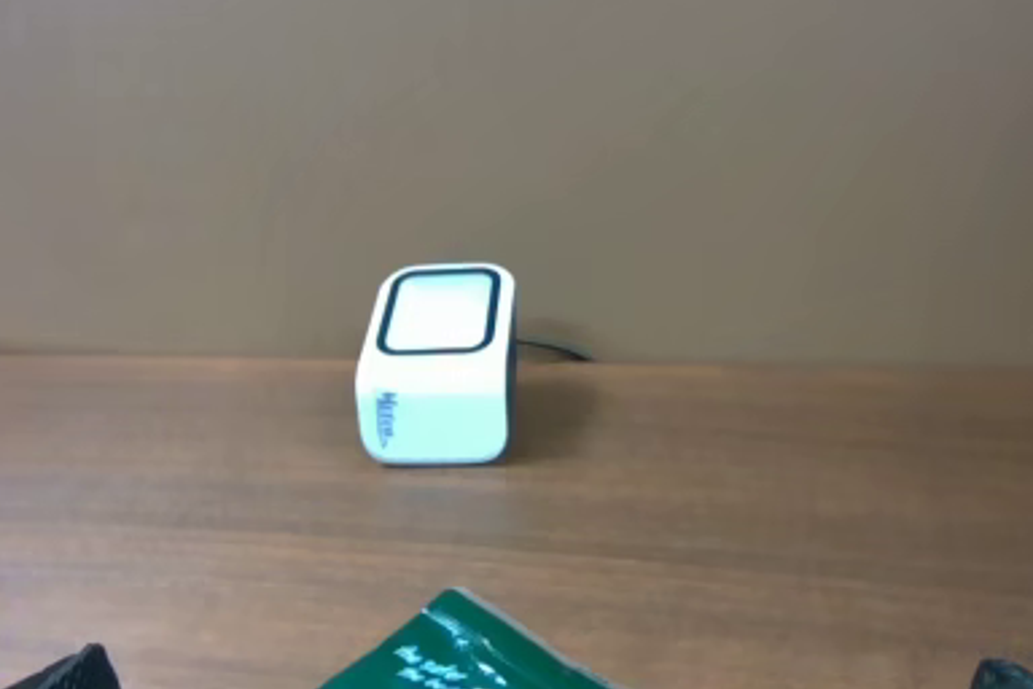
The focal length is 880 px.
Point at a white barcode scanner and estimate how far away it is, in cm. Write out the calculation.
Location: (437, 345)
Endpoints: (359, 364), (512, 364)
Size in the image = 512 - 359 = 153 px
Real size ≈ 9.1 cm
Distance = focal length · real size / size in the image = 880 · 9.1 / 153 = 52.3 cm
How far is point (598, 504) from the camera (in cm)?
47.3
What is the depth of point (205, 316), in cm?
70.0
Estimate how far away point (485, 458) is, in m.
0.517
